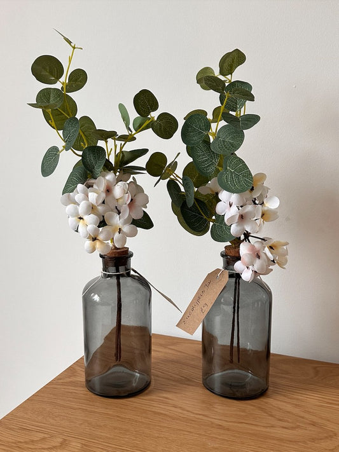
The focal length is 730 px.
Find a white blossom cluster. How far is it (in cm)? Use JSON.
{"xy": [250, 224], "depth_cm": 72.2}
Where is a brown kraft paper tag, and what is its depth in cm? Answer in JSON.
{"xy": [203, 301], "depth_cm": 78.0}
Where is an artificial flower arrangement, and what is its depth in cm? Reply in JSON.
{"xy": [224, 175], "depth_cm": 71.6}
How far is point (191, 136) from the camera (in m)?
0.739
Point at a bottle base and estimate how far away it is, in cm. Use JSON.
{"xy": [235, 384], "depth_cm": 78.5}
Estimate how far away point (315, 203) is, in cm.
85.8
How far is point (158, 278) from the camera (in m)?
0.949
